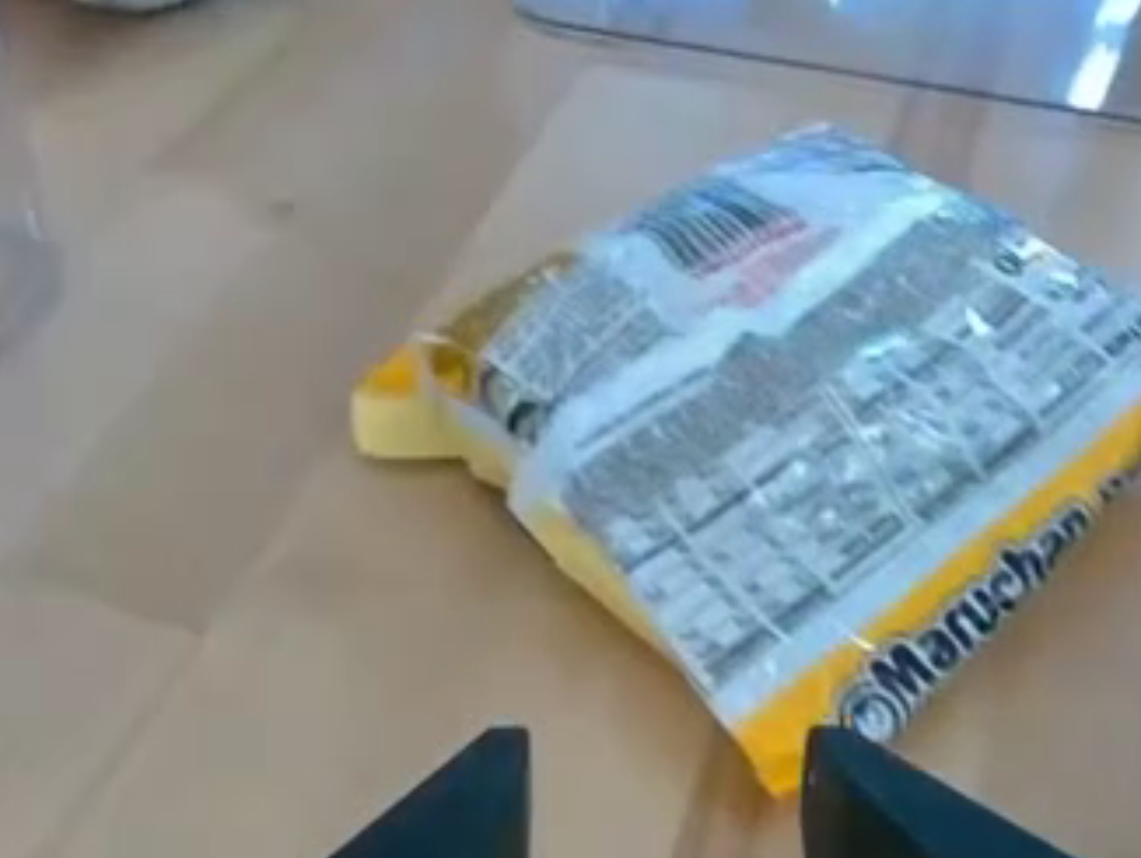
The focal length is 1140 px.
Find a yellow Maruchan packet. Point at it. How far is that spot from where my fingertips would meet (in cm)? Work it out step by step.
Where the fingertips would meet: at (661, 770), depth ≈ 11.0 cm
Yellow Maruchan packet: at (806, 400), depth ≈ 21.2 cm
Ahead = object depth - fingertip depth = 21.2 - 11.0 = 10.2 cm
Right of the fingertips ≈ 3.7 cm
Down from the fingertips ≈ -5.1 cm
Total distance = √(ahead² + right² + down²) = √(10.2² + 3.7² + (-5.1)²) = 12.0 cm
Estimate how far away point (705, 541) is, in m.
0.206
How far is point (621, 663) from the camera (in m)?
0.220
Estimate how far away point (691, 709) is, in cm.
21.3
